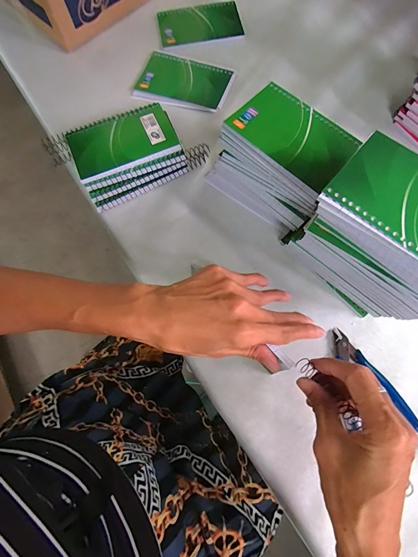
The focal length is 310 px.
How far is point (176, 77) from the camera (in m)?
0.451
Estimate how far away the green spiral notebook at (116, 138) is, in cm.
39.6
